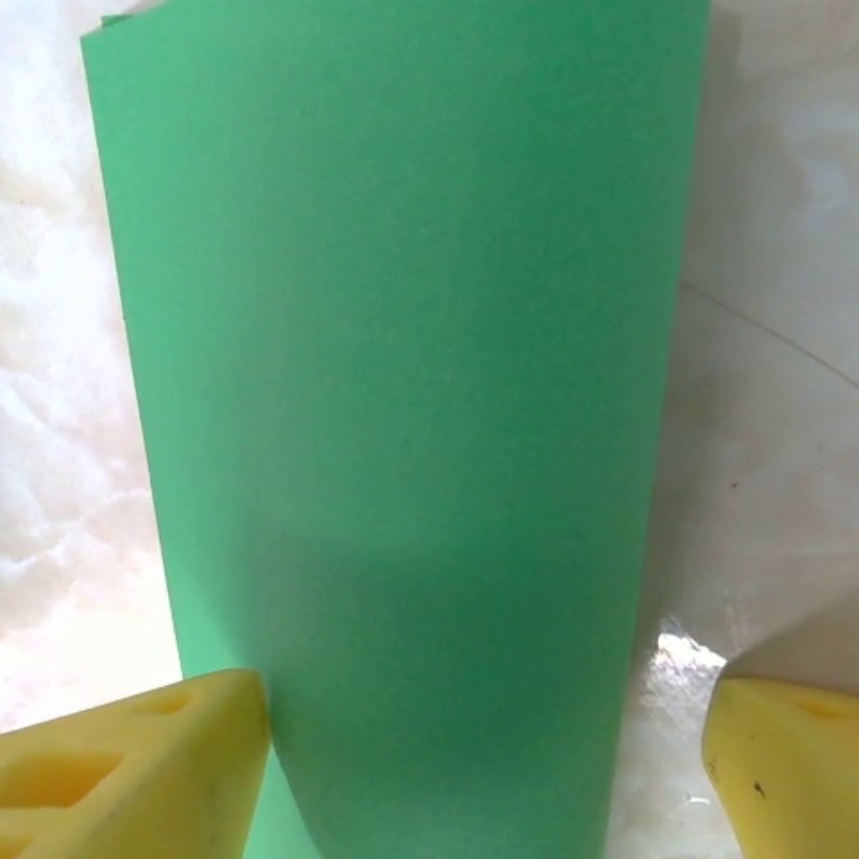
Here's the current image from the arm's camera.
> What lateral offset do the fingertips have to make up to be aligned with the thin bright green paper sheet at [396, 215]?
Left by 0.4 in.
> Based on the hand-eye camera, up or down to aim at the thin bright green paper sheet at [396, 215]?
Up.
